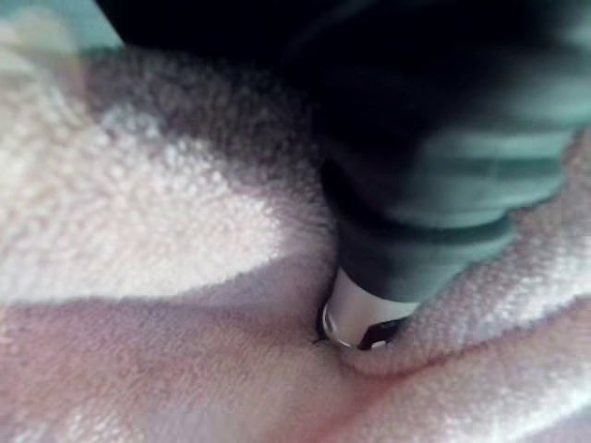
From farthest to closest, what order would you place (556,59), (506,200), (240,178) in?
(240,178) → (506,200) → (556,59)

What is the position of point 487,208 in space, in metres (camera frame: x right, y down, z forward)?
(0.054, -0.007, 0.083)

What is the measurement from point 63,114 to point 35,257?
0.154 ft

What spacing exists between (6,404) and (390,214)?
4.96 inches

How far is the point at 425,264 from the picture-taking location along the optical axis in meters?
0.092

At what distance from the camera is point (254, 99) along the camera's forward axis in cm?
9.4

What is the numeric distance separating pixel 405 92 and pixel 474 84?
14 mm

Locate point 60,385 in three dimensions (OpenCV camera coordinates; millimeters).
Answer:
(-81, 51, 94)

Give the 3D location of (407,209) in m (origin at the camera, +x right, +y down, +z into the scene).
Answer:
(0.032, -0.007, 0.086)

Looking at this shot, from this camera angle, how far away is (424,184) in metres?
0.078

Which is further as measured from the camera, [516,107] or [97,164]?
[97,164]

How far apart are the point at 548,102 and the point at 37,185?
0.140 m

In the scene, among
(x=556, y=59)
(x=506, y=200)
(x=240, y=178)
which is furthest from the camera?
(x=240, y=178)

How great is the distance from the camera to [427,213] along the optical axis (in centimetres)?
8.5

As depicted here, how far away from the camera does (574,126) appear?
0.067m

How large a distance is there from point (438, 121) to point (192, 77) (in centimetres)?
7.4

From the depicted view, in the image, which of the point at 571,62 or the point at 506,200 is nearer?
the point at 571,62

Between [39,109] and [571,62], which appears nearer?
[571,62]

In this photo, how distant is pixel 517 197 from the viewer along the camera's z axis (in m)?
0.080

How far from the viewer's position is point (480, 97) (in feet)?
0.208

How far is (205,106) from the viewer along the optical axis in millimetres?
93

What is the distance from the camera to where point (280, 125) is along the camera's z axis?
100 mm

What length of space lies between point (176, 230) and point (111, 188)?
0.079 ft
